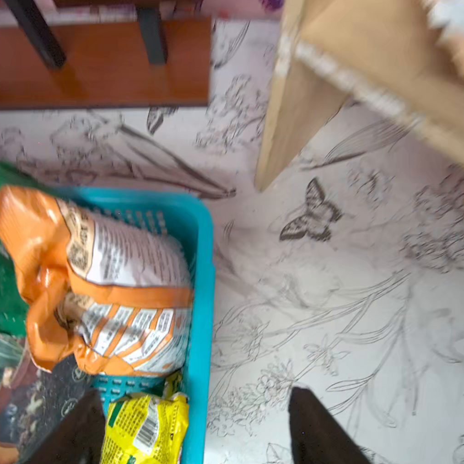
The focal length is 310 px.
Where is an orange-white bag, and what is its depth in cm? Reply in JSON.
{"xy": [104, 278], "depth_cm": 19.4}
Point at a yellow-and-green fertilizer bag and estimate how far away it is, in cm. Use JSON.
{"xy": [147, 425], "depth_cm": 23.6}
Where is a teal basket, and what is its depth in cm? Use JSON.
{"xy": [171, 213], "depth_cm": 29.4}
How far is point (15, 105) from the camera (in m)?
0.453
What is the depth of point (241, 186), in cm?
39.8
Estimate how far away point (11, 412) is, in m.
0.249
